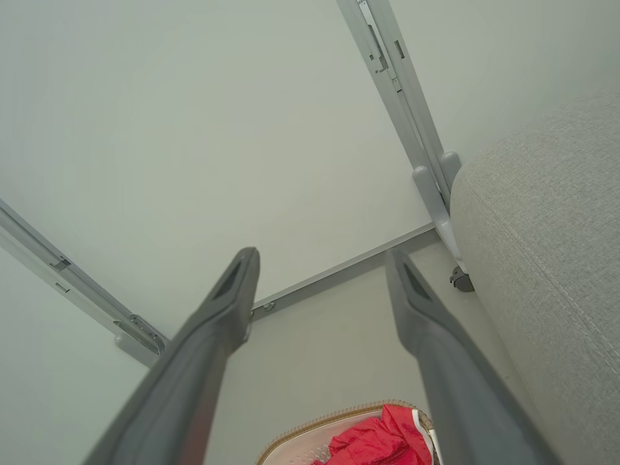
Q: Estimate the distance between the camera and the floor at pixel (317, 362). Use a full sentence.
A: The distance from the camera to the floor at pixel (317, 362) comes out to 76.6 centimetres.
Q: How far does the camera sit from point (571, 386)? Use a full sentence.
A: From the viewpoint of this photo, point (571, 386) is 23.4 centimetres away.
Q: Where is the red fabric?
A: The red fabric is in the basket at the bottom of the photo.
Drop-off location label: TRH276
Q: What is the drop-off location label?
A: TRH276
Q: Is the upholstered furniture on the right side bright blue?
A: No, the upholstered furniture on the right is grey.
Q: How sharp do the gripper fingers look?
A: Blurry and out of focus
